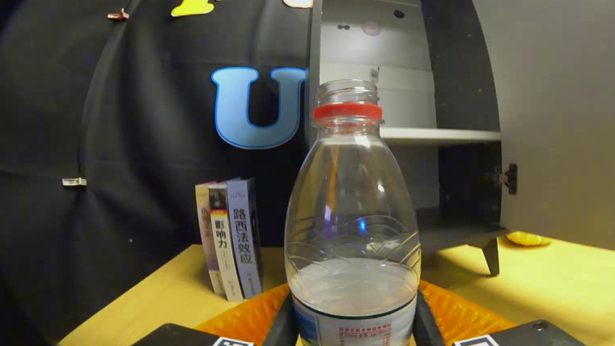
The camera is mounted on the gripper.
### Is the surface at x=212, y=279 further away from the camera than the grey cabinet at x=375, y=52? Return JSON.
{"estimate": false}

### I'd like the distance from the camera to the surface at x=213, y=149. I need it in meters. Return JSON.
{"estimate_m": 0.778}

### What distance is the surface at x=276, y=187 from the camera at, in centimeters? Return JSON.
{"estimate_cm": 80.1}

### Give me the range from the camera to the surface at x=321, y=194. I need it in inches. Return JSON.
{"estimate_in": 4.2}

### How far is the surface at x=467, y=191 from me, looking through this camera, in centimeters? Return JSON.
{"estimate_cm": 50.6}

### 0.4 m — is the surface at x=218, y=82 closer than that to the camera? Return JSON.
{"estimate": false}

